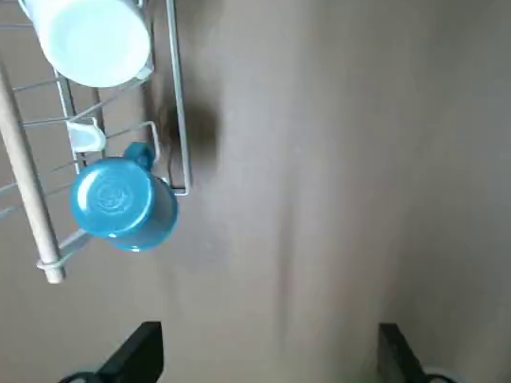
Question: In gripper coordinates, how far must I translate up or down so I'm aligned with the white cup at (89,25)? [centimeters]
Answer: 15.3 cm up.

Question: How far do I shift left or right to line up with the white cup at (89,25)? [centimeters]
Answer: 11.7 cm left.

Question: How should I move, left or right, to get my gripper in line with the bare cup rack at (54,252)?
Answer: Left.

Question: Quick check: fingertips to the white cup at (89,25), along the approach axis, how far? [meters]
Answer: 0.083 m.

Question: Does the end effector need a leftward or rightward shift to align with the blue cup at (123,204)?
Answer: Left.

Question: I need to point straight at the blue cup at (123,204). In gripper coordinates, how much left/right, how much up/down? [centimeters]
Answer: 12.5 cm left / 3.8 cm up.

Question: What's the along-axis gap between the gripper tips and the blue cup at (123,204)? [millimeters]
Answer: 131 mm.

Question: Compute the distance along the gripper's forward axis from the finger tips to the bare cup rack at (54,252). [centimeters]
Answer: 12.8 cm.

